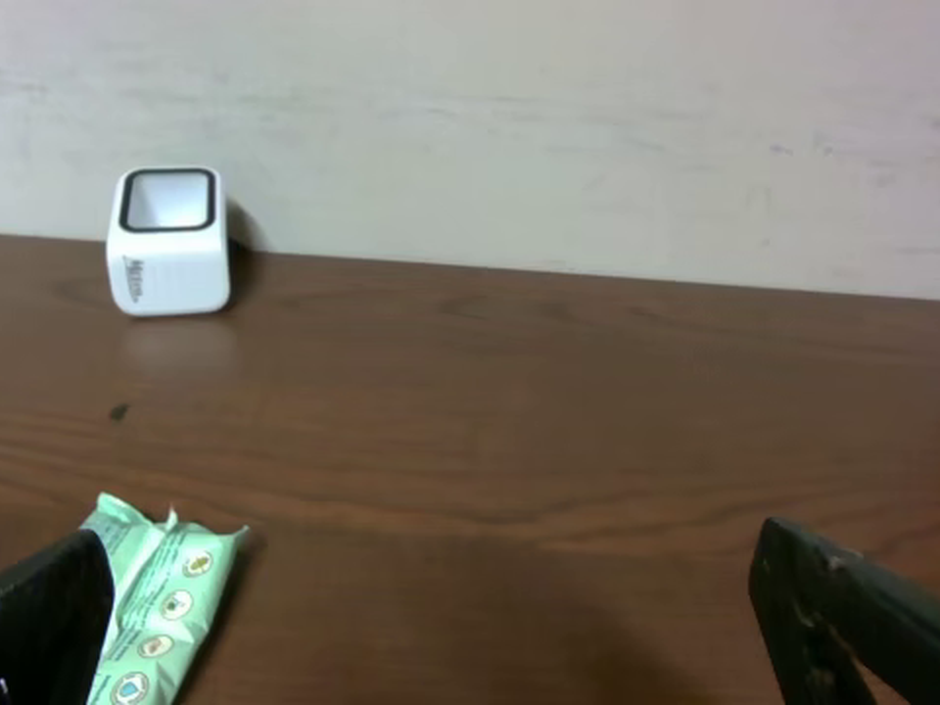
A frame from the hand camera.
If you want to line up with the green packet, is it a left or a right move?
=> left
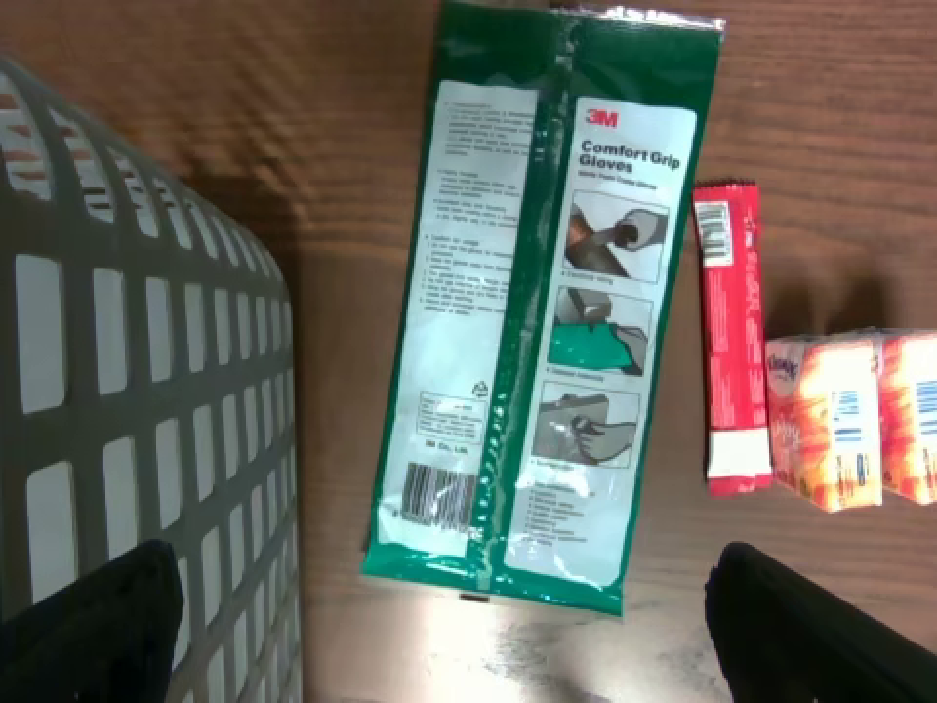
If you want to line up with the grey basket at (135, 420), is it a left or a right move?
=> left
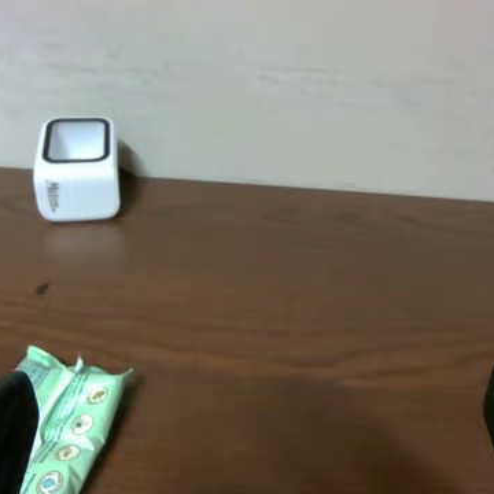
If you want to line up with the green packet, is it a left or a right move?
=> left
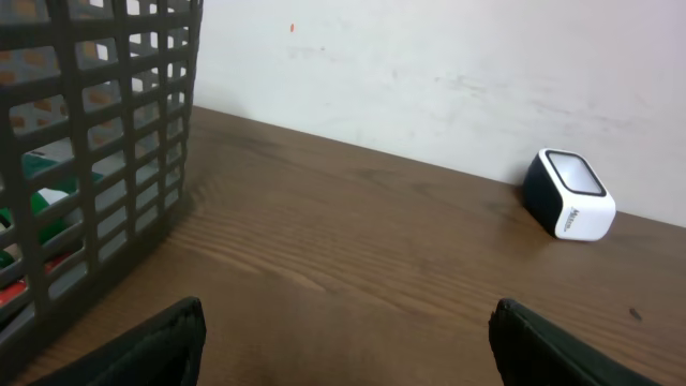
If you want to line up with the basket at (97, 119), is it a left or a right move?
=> left
